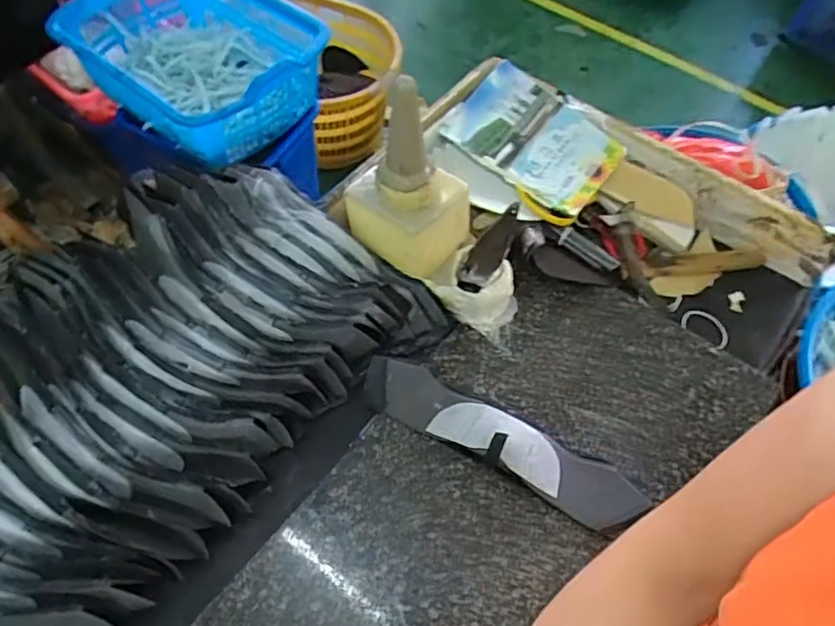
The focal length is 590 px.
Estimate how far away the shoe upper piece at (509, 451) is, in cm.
63.4
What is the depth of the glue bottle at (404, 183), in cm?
65.0
